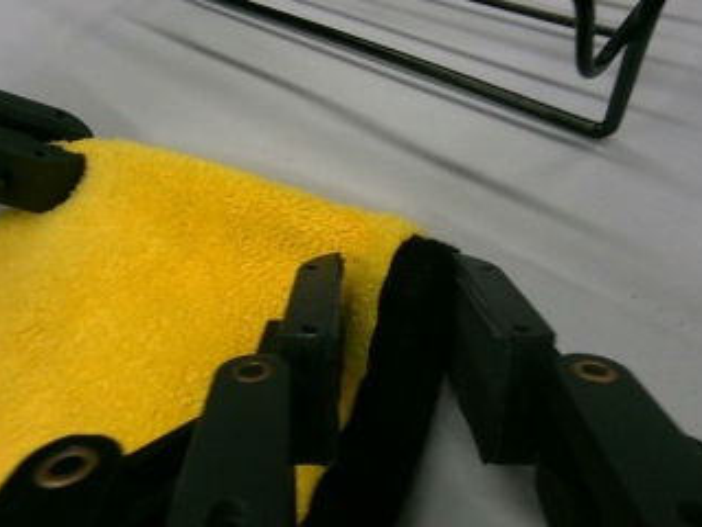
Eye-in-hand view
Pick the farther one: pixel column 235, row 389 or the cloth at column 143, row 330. The cloth at column 143, row 330
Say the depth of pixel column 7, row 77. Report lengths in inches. 8.8 in
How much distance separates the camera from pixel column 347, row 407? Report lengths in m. 0.085 m
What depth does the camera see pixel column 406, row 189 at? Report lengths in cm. 13.4 cm
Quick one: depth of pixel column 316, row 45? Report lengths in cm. 17.4 cm
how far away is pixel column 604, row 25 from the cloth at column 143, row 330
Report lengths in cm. 15.5 cm
